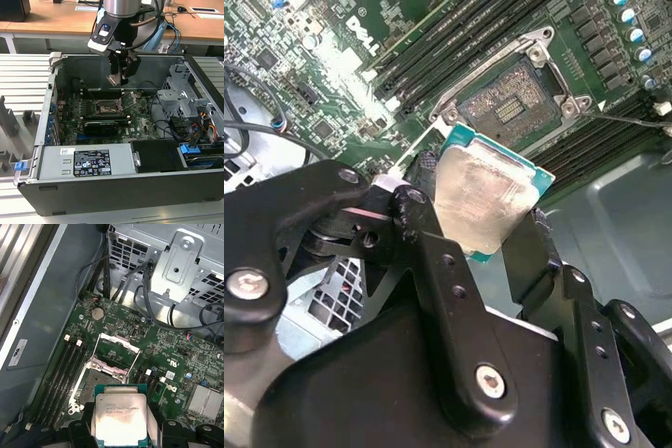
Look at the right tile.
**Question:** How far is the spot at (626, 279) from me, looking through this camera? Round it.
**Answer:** 22 centimetres

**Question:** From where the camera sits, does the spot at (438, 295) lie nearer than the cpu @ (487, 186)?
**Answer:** yes

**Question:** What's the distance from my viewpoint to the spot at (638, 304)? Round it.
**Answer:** 20 centimetres

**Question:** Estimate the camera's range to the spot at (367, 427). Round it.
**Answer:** 5 centimetres

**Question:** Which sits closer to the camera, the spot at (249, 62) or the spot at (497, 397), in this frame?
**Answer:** the spot at (497, 397)

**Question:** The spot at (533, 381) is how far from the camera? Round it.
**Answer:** 8 centimetres

